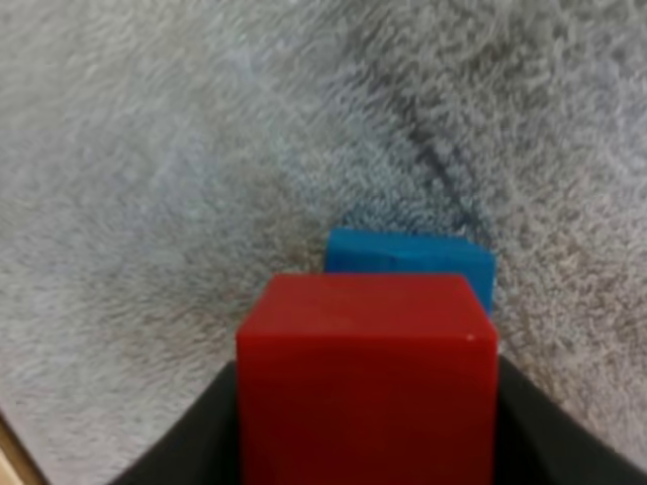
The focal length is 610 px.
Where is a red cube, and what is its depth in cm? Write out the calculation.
Location: (367, 371)
Opposite edges: (238, 379), (495, 379)
Size in pixels = 495 - 238 = 257 px
Real size ≈ 4.2 cm
Depth = focal length · real size / size in pixels = 610 · 4.2 / 257 = 10.0 cm
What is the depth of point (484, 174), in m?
0.177
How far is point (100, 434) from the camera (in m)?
0.198
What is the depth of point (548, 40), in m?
0.170
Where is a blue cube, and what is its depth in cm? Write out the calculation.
Location: (356, 252)
Opposite edges: (329, 237), (493, 281)
Size in pixels = √((493 - 329)² + (281 - 237)²) = 170 px
Real size ≈ 4.3 cm
Depth = focal length · real size / size in pixels = 610 · 4.3 / 170 = 15.4 cm
